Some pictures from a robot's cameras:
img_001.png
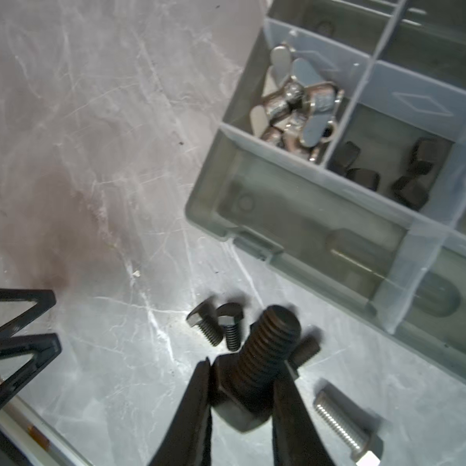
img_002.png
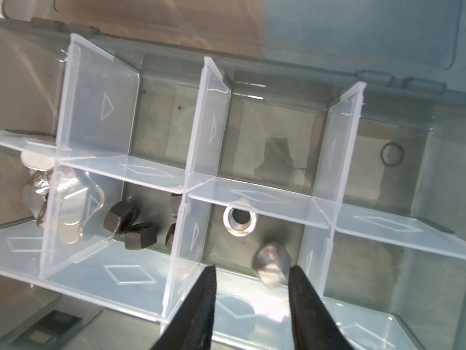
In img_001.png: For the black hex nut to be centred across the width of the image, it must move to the left.
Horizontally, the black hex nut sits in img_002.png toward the left.
